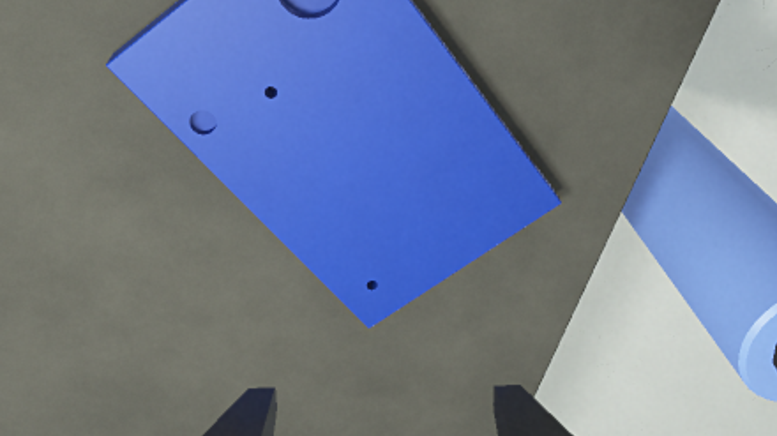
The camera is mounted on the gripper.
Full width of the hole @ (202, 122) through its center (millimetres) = 12
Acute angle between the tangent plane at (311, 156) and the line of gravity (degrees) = 90
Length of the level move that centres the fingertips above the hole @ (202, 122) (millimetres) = 76
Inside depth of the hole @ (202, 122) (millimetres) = 5
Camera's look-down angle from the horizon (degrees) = 58
